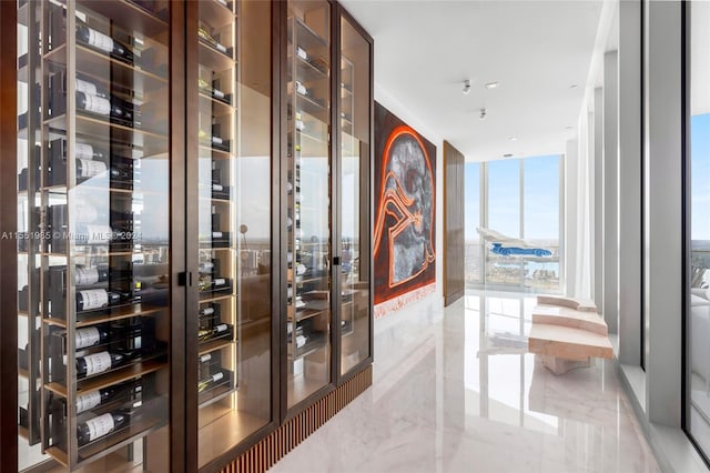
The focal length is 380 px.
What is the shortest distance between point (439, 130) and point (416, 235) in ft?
6.94

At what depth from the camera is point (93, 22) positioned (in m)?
1.57

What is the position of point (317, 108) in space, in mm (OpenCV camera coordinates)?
(-282, -973, 2859)

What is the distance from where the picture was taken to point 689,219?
232 centimetres

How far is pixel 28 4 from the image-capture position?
138cm

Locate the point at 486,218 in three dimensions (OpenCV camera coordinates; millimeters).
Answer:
(3519, -490, 10078)

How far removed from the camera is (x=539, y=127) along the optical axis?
6.56 meters

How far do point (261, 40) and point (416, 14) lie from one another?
5.11ft

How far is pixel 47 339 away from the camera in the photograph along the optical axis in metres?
1.45

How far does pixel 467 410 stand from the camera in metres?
3.01

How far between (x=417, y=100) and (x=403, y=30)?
185 centimetres

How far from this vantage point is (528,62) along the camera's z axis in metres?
4.02

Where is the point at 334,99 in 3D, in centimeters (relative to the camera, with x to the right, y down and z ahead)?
(-16, -107, 293)

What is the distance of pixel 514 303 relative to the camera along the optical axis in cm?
777

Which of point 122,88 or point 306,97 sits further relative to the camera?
point 306,97

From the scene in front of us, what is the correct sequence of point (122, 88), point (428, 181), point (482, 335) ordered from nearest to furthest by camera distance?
point (122, 88), point (482, 335), point (428, 181)

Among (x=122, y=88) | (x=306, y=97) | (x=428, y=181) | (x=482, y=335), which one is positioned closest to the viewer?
(x=122, y=88)

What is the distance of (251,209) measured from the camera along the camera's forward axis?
2207 mm

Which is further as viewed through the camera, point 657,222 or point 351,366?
point 351,366

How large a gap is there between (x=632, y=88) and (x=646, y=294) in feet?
6.09

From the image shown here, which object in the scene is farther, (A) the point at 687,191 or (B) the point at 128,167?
(A) the point at 687,191

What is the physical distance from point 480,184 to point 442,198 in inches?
140

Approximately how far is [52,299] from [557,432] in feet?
10.2
